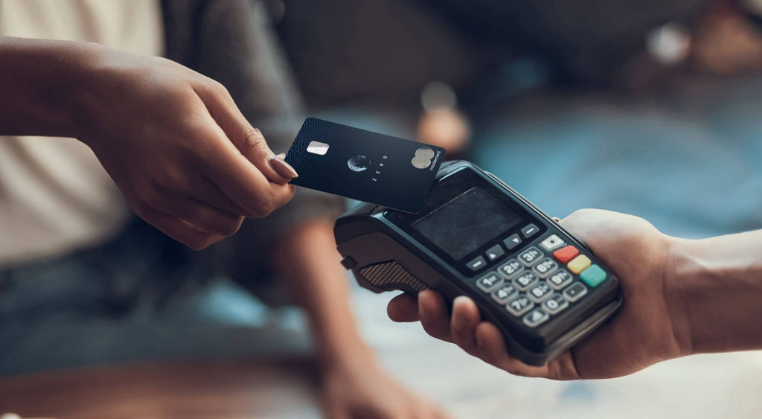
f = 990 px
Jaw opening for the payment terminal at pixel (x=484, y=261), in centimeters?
Around 6.4 cm
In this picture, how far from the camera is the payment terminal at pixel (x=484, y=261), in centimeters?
Around 54.6 cm
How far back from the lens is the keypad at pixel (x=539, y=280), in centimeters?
Around 54.5 cm
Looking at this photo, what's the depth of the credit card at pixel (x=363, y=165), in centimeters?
Around 54.2 cm
